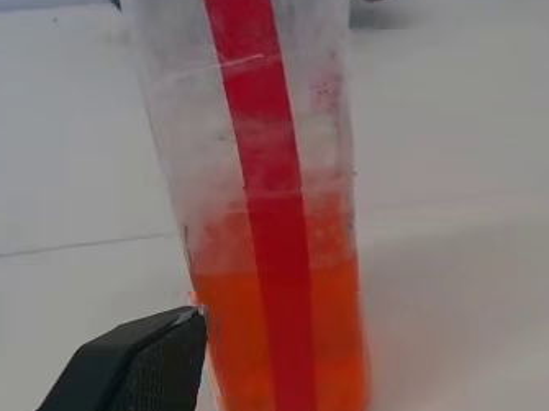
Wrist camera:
What distance is the spot at (315, 295) from the camera at? Report lengths in cm. -> 15.8 cm
Let me know the depth of the spot at (503, 364). Report lengths in cm. -> 19.5 cm
Estimate how far the spot at (503, 364) lies from the drink @ (281, 346) in the physical scene. Report lengths in cm. -> 7.8 cm
Say the depth of the spot at (269, 259). Report lengths in cm. -> 15.3 cm
Distance of the spot at (333, 362) from the lens? Report lengths in cm. -> 16.8 cm
Which is nearest the camera out of the spot at (407, 380) and the drink @ (281, 346)? -> The drink @ (281, 346)
Looking at this photo, what's the depth of the spot at (287, 210)? Report lengths in cm. -> 14.8 cm
the spot at (108, 388) further than 10 cm from cam -> No
